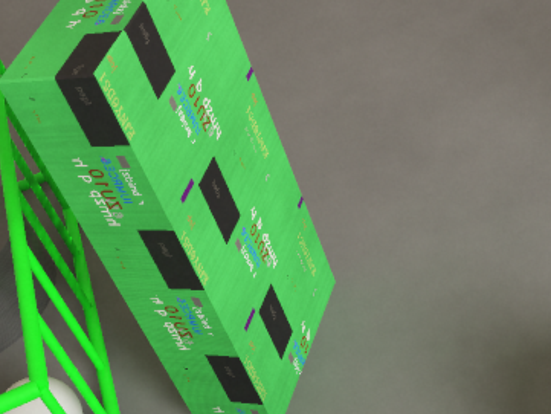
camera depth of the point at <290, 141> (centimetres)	61.4
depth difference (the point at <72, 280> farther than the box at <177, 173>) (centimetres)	15.1
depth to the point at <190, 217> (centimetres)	39.1
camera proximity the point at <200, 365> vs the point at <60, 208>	point at <200, 365>
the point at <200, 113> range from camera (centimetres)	39.9
